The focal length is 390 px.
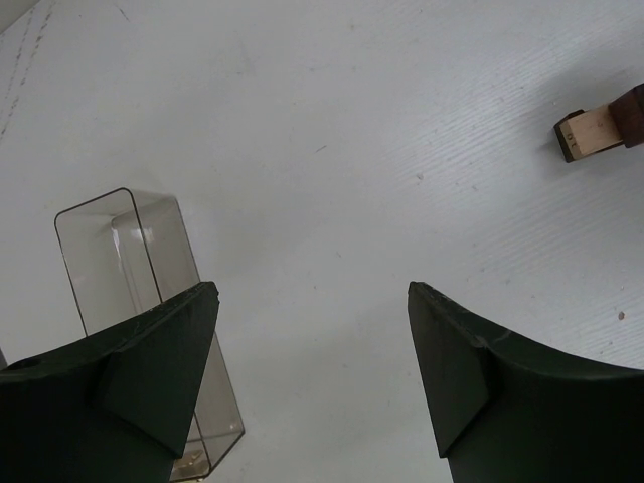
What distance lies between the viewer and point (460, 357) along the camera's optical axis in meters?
0.090

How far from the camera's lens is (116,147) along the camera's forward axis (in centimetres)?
36.6

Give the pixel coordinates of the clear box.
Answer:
(112, 253)

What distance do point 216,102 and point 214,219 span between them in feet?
0.335

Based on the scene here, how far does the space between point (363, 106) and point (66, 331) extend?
0.357 m

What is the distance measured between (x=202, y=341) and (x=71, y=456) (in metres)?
0.066

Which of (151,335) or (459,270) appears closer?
(151,335)

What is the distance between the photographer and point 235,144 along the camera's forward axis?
0.338 m

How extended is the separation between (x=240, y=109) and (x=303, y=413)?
0.265 m

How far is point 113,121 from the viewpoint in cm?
36.6

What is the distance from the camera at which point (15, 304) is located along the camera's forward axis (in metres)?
0.404

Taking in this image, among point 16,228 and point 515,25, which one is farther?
point 16,228

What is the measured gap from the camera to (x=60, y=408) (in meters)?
0.063

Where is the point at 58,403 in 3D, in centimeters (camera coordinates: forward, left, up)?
(6.3, 4.3, -2.5)

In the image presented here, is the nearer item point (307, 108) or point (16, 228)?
point (307, 108)

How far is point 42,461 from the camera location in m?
0.063

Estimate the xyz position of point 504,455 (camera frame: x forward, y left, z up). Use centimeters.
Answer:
(7.1, -3.3, -3.8)

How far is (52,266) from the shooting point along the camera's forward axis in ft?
1.279
